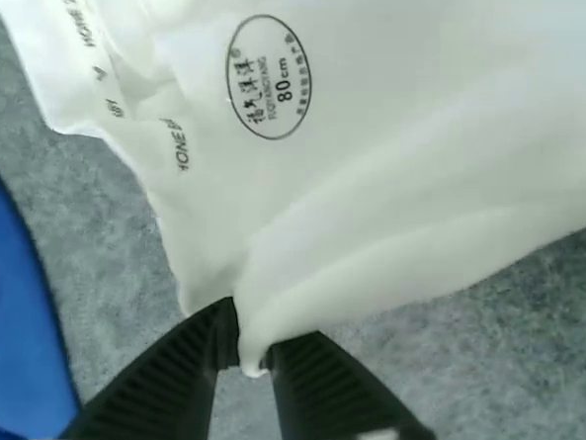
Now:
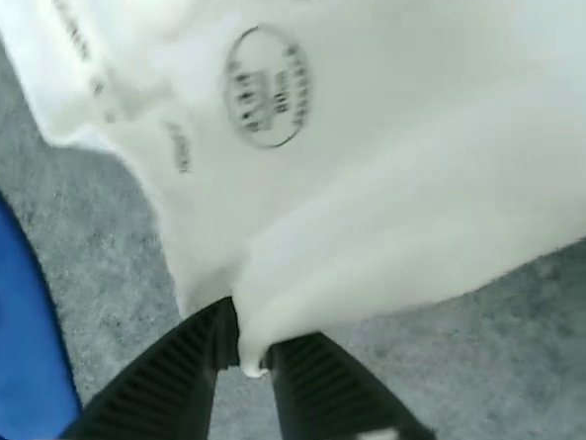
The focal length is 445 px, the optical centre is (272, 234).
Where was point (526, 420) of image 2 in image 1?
[528, 411]
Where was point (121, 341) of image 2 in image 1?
[120, 331]
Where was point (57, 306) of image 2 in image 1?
[55, 293]
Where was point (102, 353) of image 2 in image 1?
[100, 342]
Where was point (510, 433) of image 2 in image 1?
[512, 425]
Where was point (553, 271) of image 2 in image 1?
[556, 261]
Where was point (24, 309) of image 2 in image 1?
[22, 295]
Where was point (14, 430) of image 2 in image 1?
[10, 419]
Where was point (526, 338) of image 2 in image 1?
[528, 327]
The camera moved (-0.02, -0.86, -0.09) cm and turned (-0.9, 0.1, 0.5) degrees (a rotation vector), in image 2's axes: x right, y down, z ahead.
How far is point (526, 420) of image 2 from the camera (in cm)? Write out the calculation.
Match in image 1: (528, 411)
Lens distortion: small
Without the rotation = (528, 411) rotated by (0.9, -0.1, -0.5) degrees = (527, 401)
Shift in y = 401 - 420 = -19 px
Pixels from centre = 401 - 234 = 167 px
Depth = (focal length × move down - pixels from centre × move ahead) / shift = (445 × (-0.86) - 167 × (-0.09)) / (-19) = (-382.7 - (-15.03)) / (-19) = -367.67 / (-19) = 19.4 cm
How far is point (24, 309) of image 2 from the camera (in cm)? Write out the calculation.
Match in image 1: (22, 295)
Lens distortion: small
Without the rotation = (22, 295) rotated by (0.9, -0.1, -0.5) degrees = (22, 290)
Shift in y = 290 - 309 = -19 px
Pixels from centre = 290 - 234 = 56 px
Depth = (focal length × move down - pixels from centre × move ahead) / shift = (445 × (-0.86) - 56 × (-0.09)) / (-19) = (-382.7 - (-5.04)) / (-19) = -377.66 / (-19) = 19.9 cm
